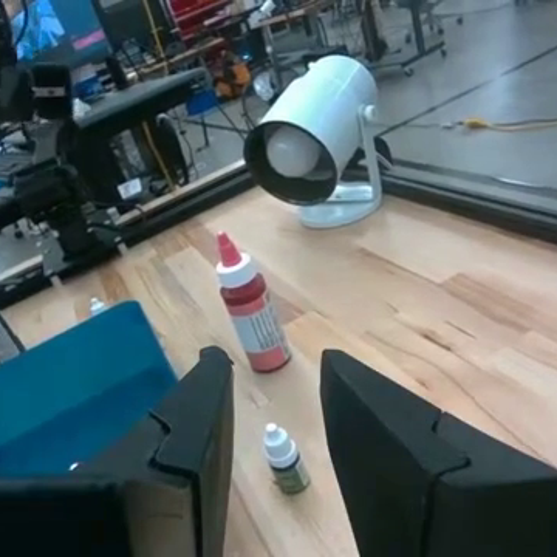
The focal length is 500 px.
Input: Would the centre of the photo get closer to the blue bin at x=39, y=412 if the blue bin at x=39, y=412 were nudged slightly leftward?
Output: No.
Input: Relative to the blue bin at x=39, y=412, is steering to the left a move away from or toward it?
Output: Toward.
